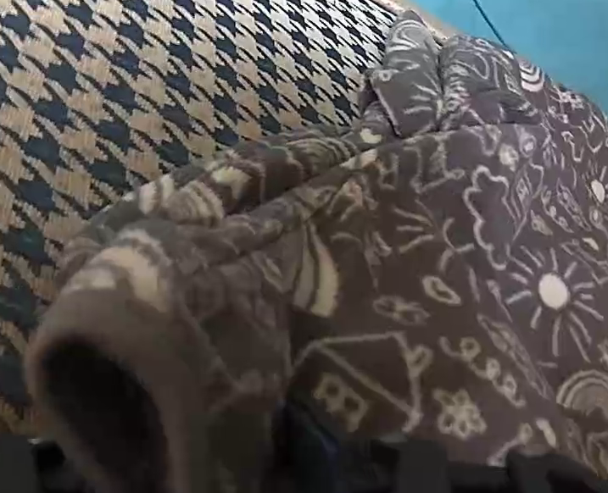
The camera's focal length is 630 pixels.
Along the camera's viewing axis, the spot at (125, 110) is 0.23 m out.
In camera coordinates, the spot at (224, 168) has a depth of 0.20 m.
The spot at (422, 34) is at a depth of 0.37 m.
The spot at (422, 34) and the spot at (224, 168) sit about 0.22 m from each other.
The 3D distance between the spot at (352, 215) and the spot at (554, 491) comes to 0.13 m.
